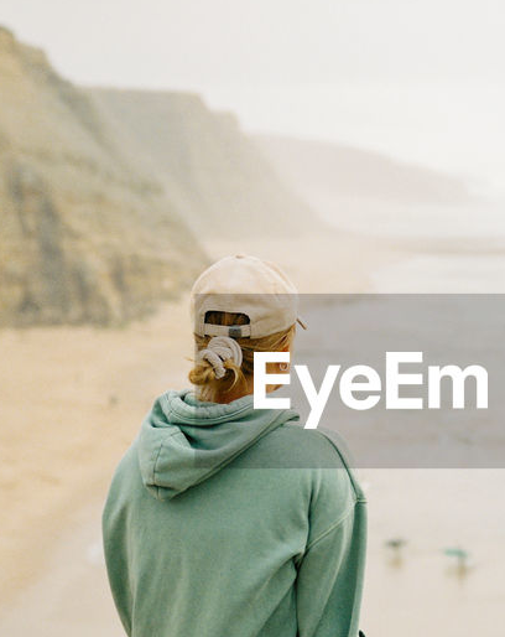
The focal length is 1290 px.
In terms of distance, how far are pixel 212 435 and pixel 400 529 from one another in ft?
40.1

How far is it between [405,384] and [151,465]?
26878mm

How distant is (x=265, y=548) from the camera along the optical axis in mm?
2073

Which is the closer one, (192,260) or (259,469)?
(259,469)

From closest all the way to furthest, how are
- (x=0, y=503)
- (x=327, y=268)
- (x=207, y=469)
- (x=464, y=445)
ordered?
(x=207, y=469) → (x=0, y=503) → (x=464, y=445) → (x=327, y=268)

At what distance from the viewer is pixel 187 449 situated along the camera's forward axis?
210cm

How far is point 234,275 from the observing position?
7.16ft

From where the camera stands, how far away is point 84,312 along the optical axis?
1386 inches

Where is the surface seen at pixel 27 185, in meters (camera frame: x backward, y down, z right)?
(-37.81, -3.75, -6.34)

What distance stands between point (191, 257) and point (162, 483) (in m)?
41.1

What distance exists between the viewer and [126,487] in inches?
89.7

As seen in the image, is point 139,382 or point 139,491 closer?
point 139,491

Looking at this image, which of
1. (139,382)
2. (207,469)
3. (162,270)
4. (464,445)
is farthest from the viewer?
(162,270)

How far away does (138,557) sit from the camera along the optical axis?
2.26m

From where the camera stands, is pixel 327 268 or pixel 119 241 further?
pixel 327 268

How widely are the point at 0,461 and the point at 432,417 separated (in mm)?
7553

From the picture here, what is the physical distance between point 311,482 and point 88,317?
33.3 metres

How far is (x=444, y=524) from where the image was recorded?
46.6ft

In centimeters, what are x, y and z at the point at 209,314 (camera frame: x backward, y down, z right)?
(-218, -1, -7)

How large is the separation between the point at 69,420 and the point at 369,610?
13.0 m

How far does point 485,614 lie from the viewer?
11060 mm

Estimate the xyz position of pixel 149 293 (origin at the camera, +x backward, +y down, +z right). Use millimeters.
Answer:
(-37217, -698, -2899)

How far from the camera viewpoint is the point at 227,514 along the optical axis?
6.92 ft
